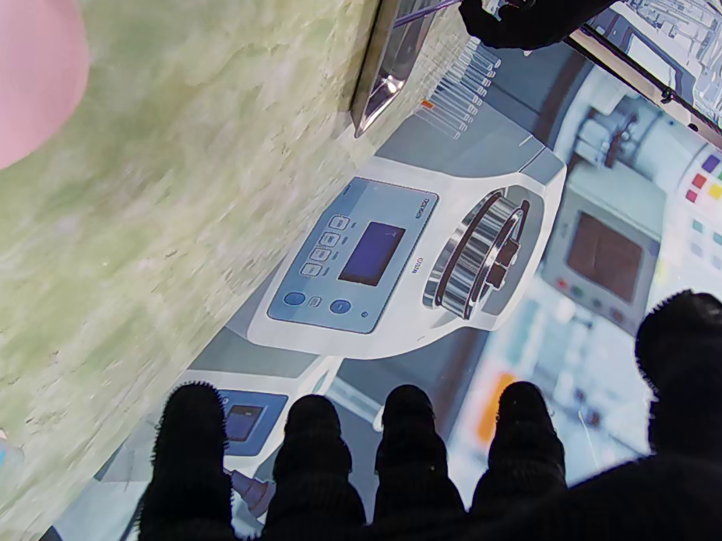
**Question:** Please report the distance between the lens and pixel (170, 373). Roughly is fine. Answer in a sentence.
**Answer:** I'd say 489 mm.

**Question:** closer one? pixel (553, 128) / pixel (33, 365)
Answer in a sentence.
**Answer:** It's pixel (33, 365).

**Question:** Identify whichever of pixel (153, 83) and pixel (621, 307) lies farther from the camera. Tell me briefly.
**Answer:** Looks like pixel (621, 307).

